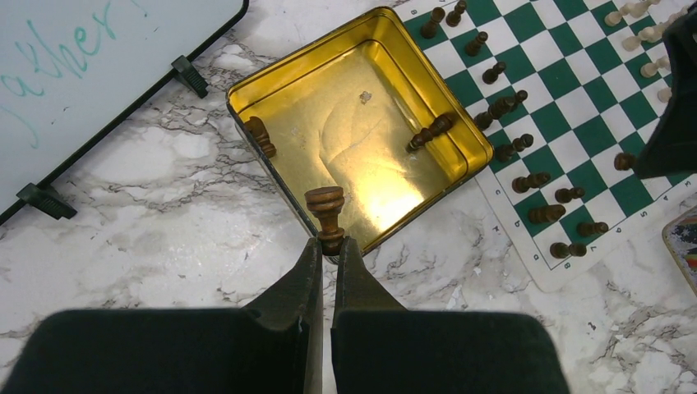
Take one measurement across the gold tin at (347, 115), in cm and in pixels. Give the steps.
Real size ≈ 17.5 cm
Edges: (300, 49), (419, 214)
Size in pixels = sqrt((419 - 300)^2 + (214 - 49)^2) = 203 px
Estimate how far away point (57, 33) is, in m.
0.243
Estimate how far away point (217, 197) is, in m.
0.318
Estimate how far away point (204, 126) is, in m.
0.326
